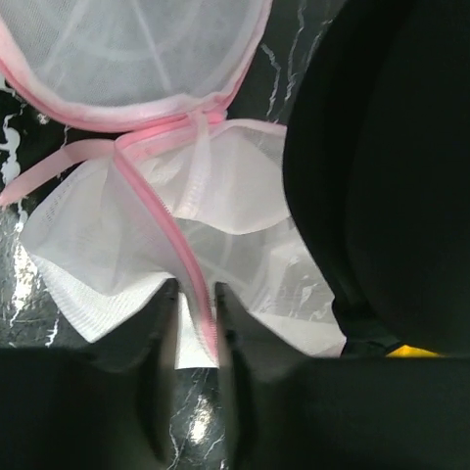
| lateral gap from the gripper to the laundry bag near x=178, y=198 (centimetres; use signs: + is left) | 1.0 |
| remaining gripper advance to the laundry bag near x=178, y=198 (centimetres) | 5.5 |
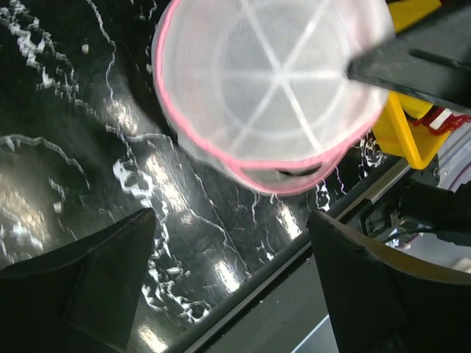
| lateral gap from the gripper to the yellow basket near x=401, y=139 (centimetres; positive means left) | -20.2 |
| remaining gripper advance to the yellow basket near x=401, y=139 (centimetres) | 18.2 |
